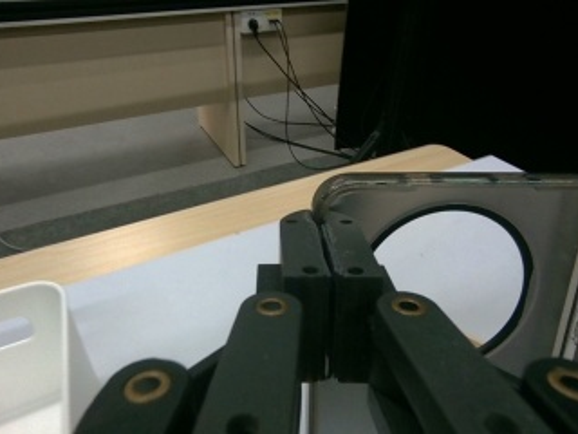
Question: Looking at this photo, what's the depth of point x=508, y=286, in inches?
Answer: 14.4

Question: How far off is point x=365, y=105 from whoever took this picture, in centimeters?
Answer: 154.1

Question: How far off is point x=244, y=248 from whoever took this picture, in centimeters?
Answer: 40.0

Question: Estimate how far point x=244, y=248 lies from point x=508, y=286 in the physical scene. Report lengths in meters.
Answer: 0.254

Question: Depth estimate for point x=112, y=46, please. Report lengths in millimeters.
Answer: 1354

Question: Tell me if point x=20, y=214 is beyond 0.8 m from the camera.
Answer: Yep.

